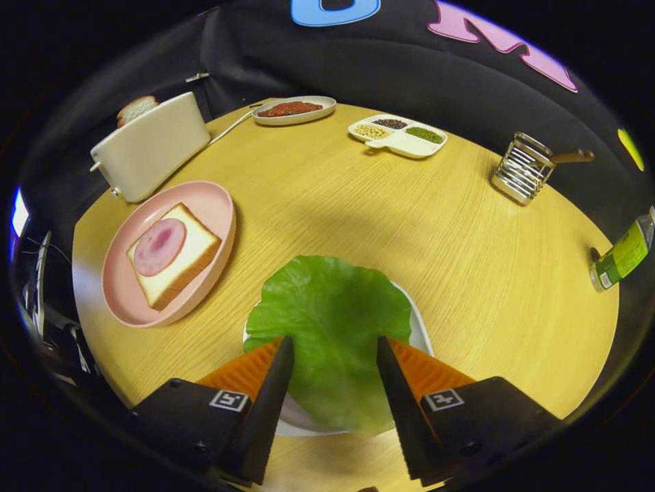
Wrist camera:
1. Please identify which of the pink plate and pixel (191,369) is nearest the camera.
pixel (191,369)
2. Pixel (498,152) or the white divided dish: which one is farther away from the camera?
pixel (498,152)
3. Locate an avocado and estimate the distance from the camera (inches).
not found
4. Of pixel (262,358) and pixel (471,354), which one is farther from the camera?
pixel (471,354)
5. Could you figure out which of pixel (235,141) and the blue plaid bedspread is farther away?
not in frame
6. Find a round wooden table. Give the pixel, then the depth in inches.
(483,272), 7.1 inches
7. white tray visible?
yep
